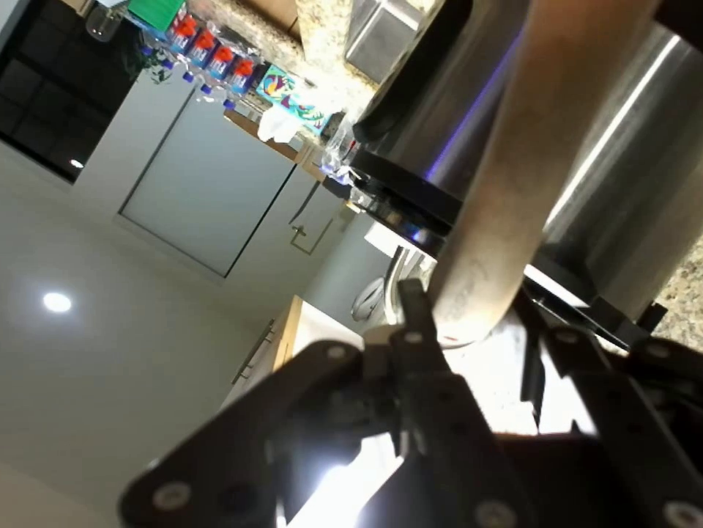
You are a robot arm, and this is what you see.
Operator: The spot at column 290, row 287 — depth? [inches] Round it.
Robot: Depth: 210 inches.
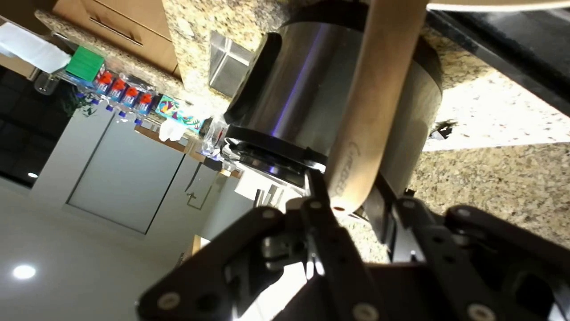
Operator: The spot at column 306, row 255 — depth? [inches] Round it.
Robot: Depth: 5 inches.
